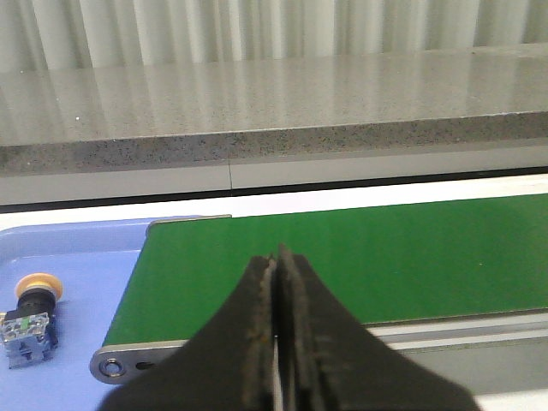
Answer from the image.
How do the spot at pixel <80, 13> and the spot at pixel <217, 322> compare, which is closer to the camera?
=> The spot at pixel <217, 322>.
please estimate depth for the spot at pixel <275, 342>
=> 9.9 centimeters.
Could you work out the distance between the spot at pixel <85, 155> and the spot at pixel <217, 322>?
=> 53.7 centimeters.
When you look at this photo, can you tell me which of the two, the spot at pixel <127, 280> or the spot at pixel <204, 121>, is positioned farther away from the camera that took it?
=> The spot at pixel <204, 121>.
